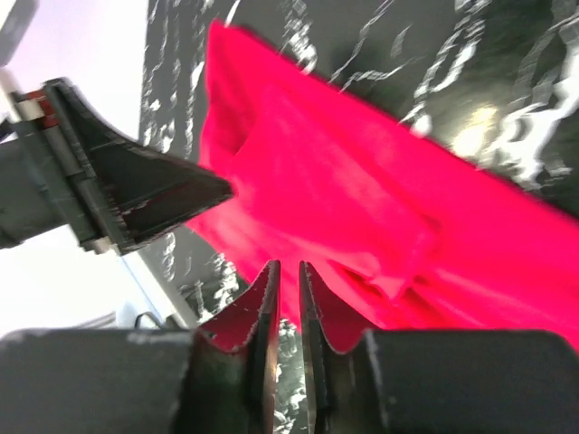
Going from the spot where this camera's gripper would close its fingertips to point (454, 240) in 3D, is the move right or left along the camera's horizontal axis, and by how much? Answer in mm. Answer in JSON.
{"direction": "right", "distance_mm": 96}

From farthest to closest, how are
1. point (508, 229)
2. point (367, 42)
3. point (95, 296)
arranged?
1. point (95, 296)
2. point (367, 42)
3. point (508, 229)

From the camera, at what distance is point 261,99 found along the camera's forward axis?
28.1 centimetres

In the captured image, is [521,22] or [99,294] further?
[99,294]

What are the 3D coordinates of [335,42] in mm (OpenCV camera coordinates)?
(28, -120, 237)

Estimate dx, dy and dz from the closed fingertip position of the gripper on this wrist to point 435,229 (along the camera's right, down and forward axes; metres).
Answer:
(0.087, -0.014, 0.063)

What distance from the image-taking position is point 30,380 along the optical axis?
3.1 cm

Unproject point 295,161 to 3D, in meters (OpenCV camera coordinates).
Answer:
(0.002, -0.045, 0.271)

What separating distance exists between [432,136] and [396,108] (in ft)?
0.095

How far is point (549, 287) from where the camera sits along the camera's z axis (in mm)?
175

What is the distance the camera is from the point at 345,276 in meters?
0.263

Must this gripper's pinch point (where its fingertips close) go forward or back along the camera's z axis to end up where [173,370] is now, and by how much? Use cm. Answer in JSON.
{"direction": "back", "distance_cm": 11.1}

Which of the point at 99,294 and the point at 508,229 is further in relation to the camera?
the point at 99,294

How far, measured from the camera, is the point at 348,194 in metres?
0.247

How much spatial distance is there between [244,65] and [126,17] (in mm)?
235

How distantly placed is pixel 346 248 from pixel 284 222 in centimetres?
5.9

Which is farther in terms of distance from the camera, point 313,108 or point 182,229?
point 182,229

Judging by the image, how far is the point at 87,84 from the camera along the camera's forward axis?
1.434ft

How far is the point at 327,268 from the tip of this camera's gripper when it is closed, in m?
0.129

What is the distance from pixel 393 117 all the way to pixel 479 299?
0.392 ft

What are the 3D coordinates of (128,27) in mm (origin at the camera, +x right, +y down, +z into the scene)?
(-200, -234, 424)

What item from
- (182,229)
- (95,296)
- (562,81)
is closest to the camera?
(562,81)

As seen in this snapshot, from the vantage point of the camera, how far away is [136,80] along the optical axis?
0.450 meters

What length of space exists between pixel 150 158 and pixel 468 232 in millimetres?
191

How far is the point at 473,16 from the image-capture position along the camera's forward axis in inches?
7.00

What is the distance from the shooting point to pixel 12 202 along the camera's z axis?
0.609 feet

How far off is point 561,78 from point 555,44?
0.049ft
